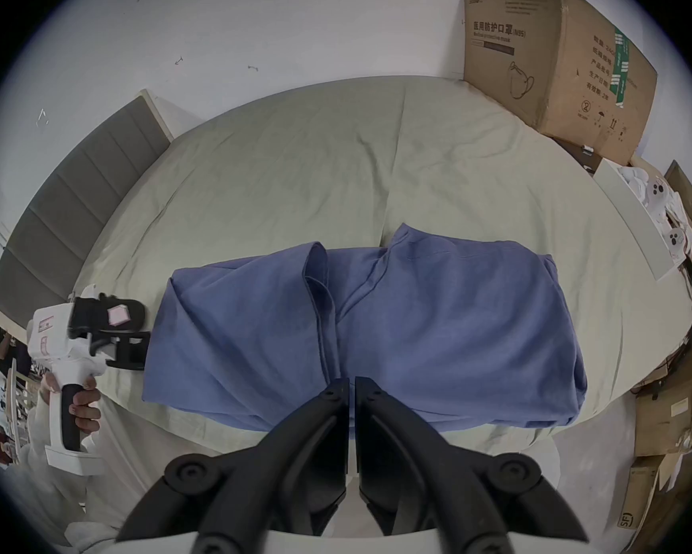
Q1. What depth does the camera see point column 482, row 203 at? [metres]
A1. 0.253

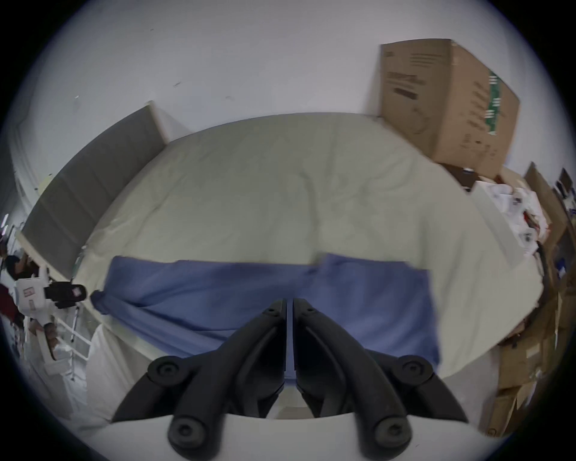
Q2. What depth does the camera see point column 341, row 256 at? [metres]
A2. 0.273

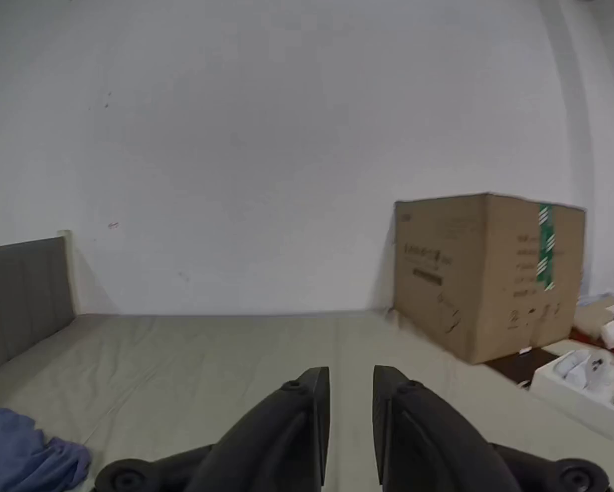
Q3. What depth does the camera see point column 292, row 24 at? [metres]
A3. 1.076

